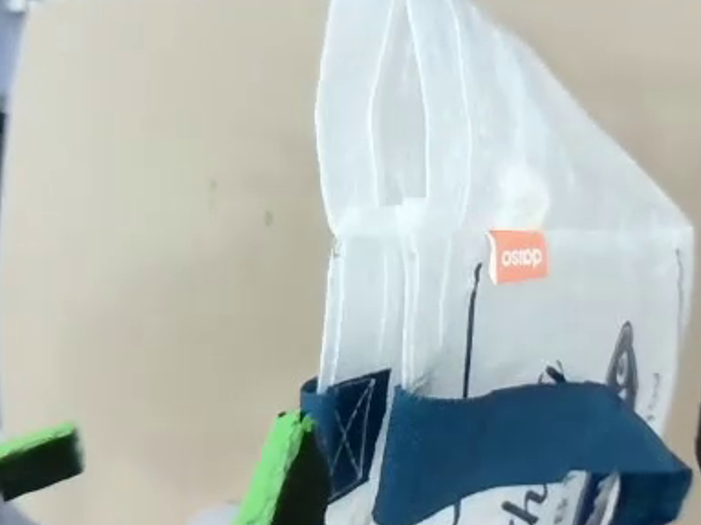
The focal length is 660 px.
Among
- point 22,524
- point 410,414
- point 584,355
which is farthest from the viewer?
point 22,524

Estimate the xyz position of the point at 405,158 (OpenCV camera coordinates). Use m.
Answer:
(0.014, -0.027, 0.169)

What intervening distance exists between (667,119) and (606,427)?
0.757 feet

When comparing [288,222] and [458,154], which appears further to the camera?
[288,222]

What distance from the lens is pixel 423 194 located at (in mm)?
173

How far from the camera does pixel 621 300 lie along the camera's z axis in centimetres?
25.5

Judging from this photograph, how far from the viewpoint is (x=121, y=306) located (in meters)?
0.600

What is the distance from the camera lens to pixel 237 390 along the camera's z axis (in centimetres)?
54.5

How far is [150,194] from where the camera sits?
574mm

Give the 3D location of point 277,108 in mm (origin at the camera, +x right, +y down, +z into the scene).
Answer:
(-59, -119, 509)

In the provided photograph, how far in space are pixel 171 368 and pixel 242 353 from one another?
0.084m

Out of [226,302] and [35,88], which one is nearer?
[226,302]

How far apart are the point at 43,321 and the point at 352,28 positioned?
0.606m

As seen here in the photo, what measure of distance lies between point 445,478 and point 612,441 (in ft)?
0.315

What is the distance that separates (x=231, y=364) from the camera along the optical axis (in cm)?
54.4

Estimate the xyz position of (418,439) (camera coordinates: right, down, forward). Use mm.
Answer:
(18, 48, 174)

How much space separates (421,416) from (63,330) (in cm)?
56.9

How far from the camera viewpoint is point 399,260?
16.5 cm

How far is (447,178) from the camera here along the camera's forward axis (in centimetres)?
17.0

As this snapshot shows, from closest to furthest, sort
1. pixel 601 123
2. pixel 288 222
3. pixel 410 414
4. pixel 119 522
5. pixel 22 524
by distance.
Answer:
1. pixel 410 414
2. pixel 601 123
3. pixel 288 222
4. pixel 119 522
5. pixel 22 524

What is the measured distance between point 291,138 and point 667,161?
0.275 m

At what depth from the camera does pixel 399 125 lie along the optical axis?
0.551 ft

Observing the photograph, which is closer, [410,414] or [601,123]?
[410,414]
